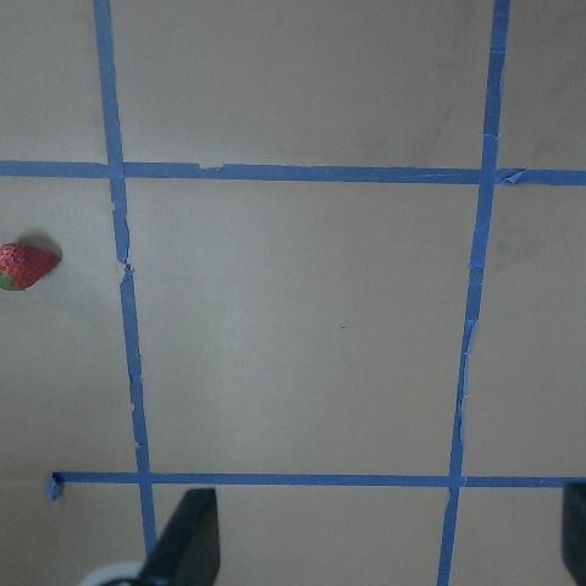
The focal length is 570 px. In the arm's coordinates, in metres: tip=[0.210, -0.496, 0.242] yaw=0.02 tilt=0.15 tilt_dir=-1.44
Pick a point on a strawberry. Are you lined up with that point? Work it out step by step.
Strawberry: pixel (20, 265)
Spot straight below the gripper: (357, 291)
Offset right in the image ≈ -0.216 m
Offset up in the image ≈ 0.031 m
Image right, in the arm's axes = (cos(yaw), sin(yaw)) = (cos(0.02), sin(0.02)) = (1.000, 0.020)
Image up, in the arm's axes = (-sin(yaw), cos(yaw)) = (-0.020, 1.000)
Move = offset right · image right + offset up · image up = -0.216 · (1.000, 0.020) + 0.031 · (-0.020, 1.000) = (-0.217, 0.027) m
Target = tip + move = (0.210, -0.496) + (-0.217, 0.027) = (-0.007, -0.469) m
Distance to move = √((-0.217)² + 0.027²) = 0.219 m
Lined up (within 0.02 m)? 0.219 ≥ 0.02, so no
